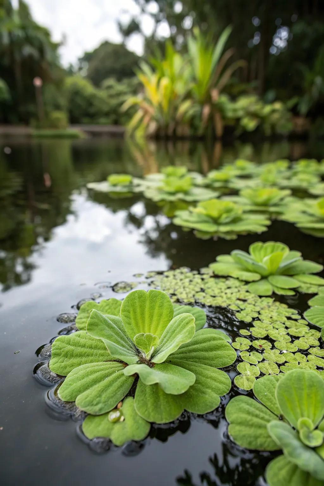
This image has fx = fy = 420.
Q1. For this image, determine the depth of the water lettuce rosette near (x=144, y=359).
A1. 35.6 centimetres.

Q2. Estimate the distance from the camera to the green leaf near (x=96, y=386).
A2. 33.1 centimetres.

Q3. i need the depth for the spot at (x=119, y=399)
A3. 32.3 centimetres.

